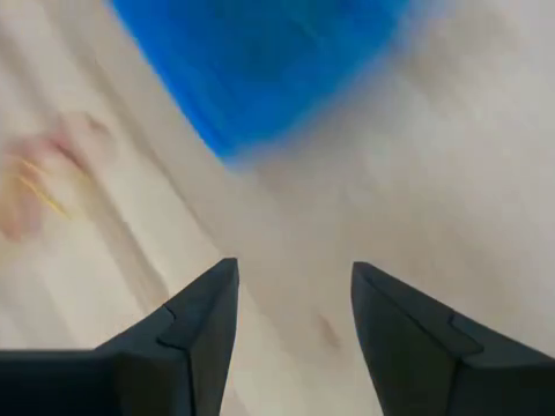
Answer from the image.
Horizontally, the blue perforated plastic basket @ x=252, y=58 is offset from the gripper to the left.
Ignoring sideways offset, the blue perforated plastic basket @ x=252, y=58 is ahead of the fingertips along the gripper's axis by 13.2 centimetres.
